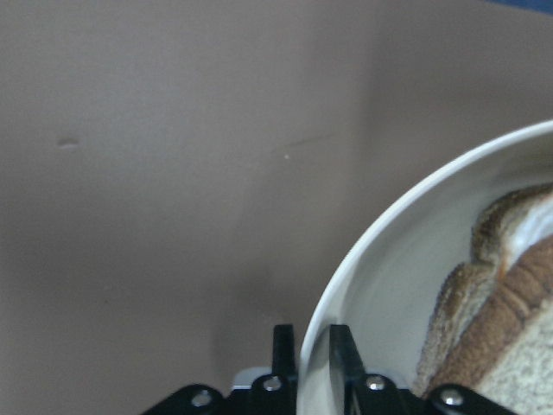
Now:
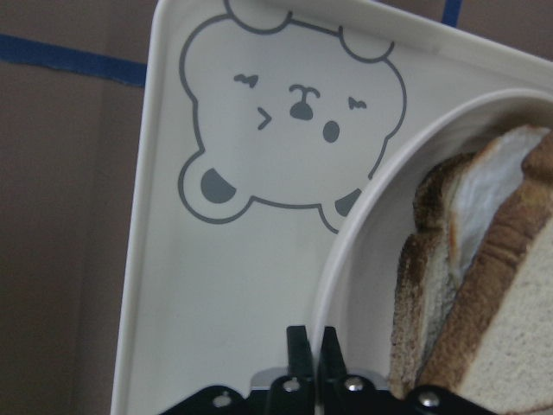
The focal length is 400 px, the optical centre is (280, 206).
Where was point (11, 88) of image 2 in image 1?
out of view
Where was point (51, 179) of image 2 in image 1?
out of view
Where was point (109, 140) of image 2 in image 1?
out of view
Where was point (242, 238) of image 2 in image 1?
out of view
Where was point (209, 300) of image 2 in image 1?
out of view
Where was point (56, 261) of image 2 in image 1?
out of view
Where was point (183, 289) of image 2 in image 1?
out of view
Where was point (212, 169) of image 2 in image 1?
out of view
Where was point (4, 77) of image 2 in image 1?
out of view
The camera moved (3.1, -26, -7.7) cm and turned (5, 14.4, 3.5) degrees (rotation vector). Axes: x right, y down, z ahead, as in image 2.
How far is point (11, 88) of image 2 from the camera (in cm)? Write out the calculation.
In image 1: out of view, so can't triangulate
Depth by eye ≈ 15.3 cm
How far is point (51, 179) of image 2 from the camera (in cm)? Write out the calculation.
In image 1: out of view, so can't triangulate
Depth by eye ≈ 16.3 cm
